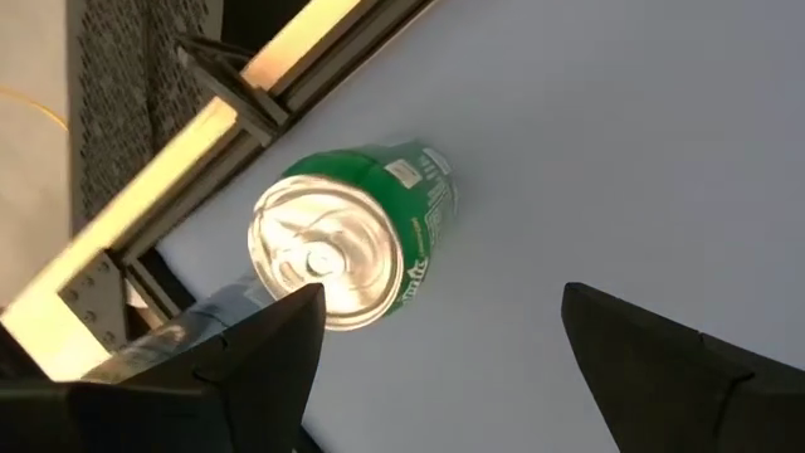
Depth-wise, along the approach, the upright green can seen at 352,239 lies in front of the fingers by 2.0 centimeters.
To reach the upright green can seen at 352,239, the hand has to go left.
